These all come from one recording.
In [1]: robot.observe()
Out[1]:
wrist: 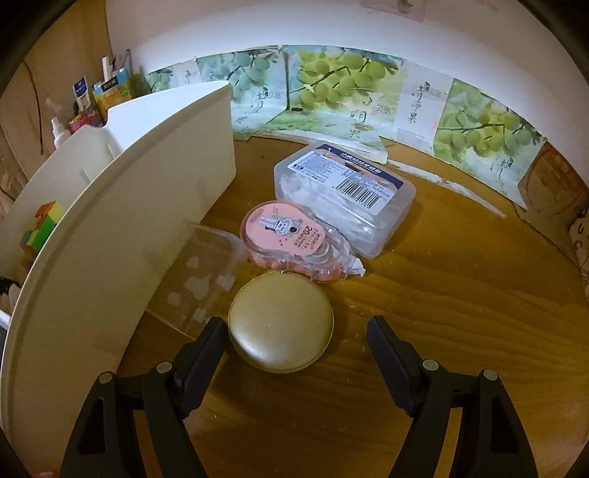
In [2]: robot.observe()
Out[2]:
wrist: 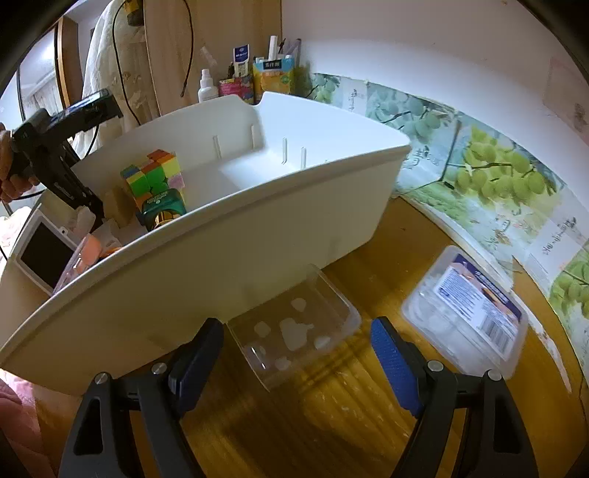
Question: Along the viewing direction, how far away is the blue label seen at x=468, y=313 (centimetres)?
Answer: 10.0

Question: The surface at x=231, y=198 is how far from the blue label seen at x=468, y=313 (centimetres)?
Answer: 13.2

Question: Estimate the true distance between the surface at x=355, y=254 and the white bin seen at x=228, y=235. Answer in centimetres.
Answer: 11.2

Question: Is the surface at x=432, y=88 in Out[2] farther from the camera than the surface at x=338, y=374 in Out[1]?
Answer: Yes

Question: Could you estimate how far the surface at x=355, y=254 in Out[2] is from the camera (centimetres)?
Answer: 16.9

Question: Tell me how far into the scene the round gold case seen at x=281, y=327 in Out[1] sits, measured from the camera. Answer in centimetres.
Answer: 10.6

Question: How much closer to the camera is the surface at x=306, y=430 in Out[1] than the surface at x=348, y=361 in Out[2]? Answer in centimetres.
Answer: 2.9

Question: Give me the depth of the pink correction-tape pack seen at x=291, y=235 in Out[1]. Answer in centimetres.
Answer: 13.3

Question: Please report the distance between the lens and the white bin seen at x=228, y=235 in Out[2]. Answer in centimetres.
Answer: 8.2

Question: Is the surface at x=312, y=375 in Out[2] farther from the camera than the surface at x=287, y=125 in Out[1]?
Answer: No

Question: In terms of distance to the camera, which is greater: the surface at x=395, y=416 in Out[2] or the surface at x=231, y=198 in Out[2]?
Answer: surface at x=395, y=416 in Out[2]

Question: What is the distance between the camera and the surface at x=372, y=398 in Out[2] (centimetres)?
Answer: 10.5

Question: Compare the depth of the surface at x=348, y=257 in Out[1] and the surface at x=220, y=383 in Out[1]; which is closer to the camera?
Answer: surface at x=220, y=383 in Out[1]

